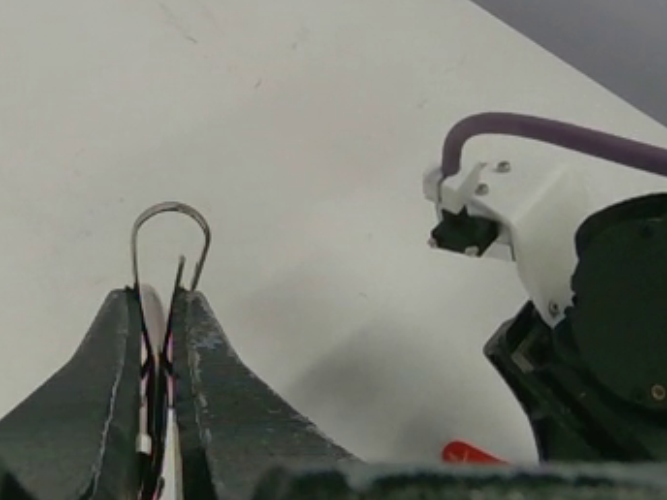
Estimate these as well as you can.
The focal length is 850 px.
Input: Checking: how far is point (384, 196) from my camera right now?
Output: The camera is 23.3in from point (384, 196).
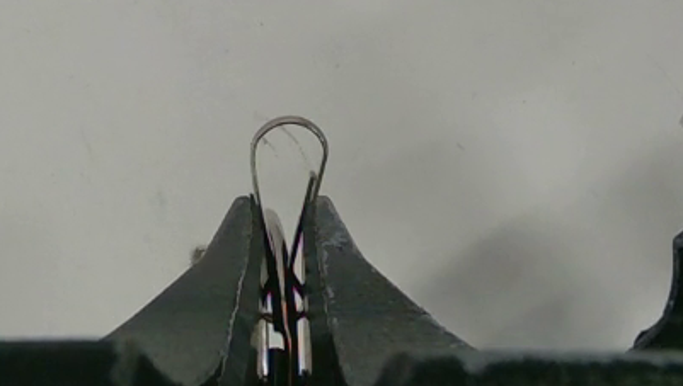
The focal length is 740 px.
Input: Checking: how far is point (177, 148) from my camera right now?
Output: The camera is 17.1in from point (177, 148).
